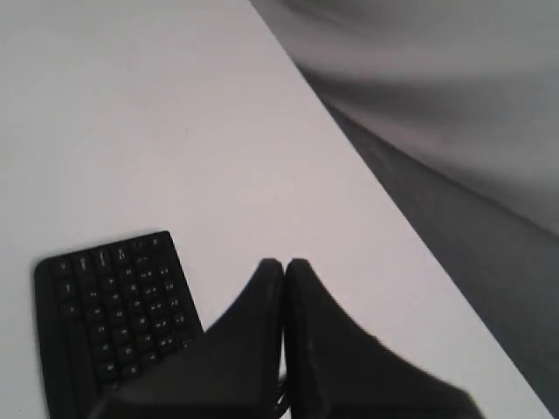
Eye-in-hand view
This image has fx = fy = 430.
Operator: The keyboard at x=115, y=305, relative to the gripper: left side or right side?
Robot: left
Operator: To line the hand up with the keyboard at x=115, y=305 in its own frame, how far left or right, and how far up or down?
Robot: left by 0.167 metres, down by 0.193 metres
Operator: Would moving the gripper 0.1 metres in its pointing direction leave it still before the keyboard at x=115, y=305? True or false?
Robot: true
